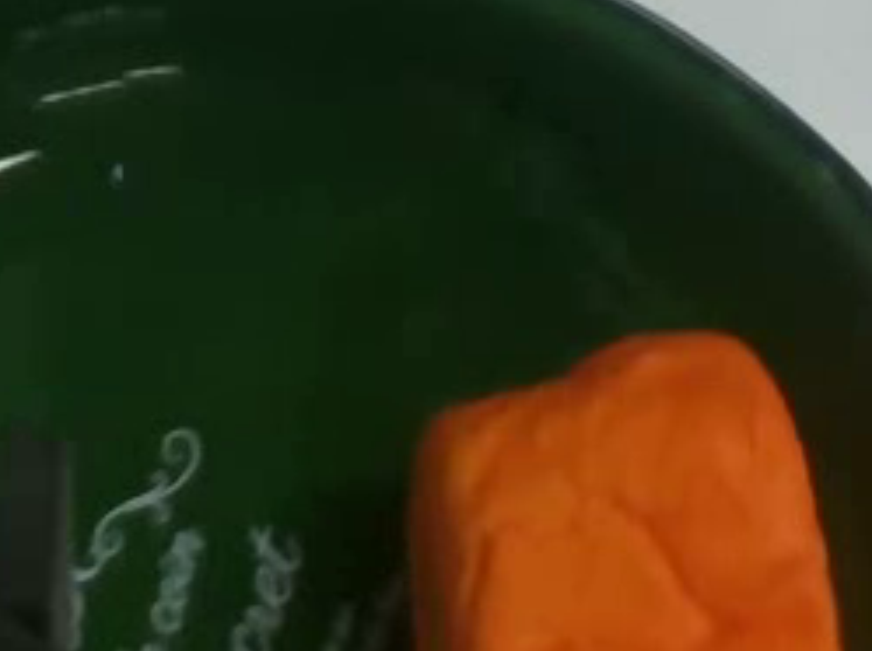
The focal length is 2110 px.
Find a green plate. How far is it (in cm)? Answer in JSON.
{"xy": [197, 190], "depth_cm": 32.3}
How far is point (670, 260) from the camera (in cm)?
31.5
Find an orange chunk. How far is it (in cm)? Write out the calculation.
Position in the image: (625, 628)
Edge pixels: (415, 600), (827, 566)
Span in the image = sqrt((827 - 415)**2 + (600 - 566)**2) = 413 px
Real span ~ 5.1 cm
Distance = focal length * real span / span in the image = 2110 * 5.1 / 413 = 26.1 cm
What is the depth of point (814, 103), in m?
0.338
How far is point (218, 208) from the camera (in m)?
0.323
